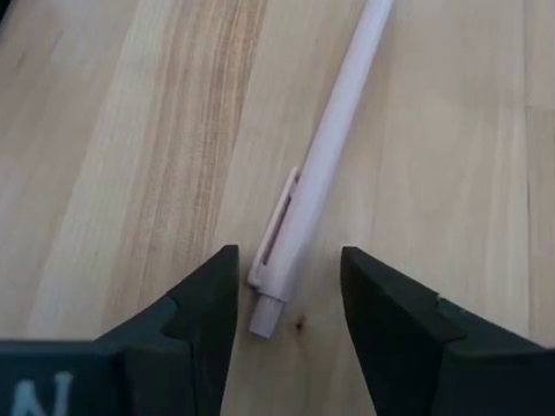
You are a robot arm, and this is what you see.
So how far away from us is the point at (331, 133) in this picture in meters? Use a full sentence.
Along the camera's viewing axis, the point at (331, 133) is 0.112 m out.
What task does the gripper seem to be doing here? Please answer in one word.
Grasping
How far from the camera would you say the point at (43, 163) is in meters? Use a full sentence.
The estimated depth of the point at (43, 163) from the camera is 0.107 m.
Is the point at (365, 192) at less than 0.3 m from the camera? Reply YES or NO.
YES
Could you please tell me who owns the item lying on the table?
I'm sorry, but the photo can't tell me who owns it.
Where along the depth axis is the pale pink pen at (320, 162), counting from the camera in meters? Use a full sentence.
Along the camera's viewing axis, the pale pink pen at (320, 162) is 0.110 m out.
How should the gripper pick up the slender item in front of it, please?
Please close the jaws gently across its narrow width so that it doesn't roll or slip.
